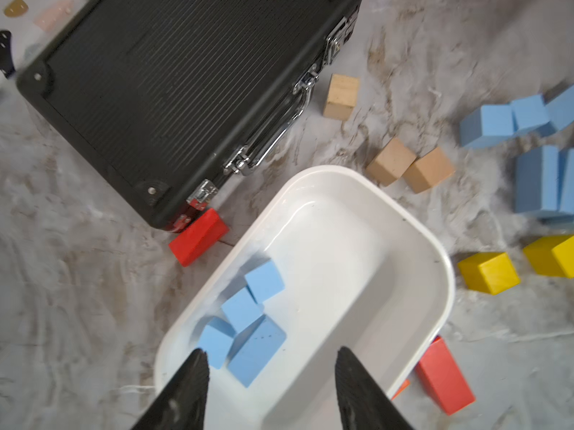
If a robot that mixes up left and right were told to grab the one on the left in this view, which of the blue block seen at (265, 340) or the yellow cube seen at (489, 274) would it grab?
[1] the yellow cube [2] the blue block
[1] the yellow cube
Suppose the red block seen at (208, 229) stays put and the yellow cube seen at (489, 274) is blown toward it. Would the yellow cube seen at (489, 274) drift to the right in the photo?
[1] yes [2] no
[2] no
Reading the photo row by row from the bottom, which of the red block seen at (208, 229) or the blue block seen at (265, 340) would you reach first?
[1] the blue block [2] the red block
[1] the blue block
